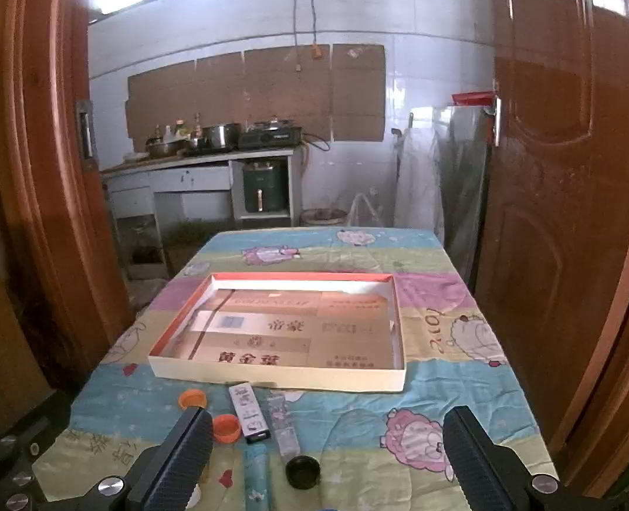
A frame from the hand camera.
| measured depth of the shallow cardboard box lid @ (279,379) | 14.6 inches |
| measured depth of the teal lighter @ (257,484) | 9.9 inches |
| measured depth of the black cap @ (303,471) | 10.7 inches |
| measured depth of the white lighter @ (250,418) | 12.9 inches |
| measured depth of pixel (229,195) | 86.6 inches |
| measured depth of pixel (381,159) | 90.2 inches |
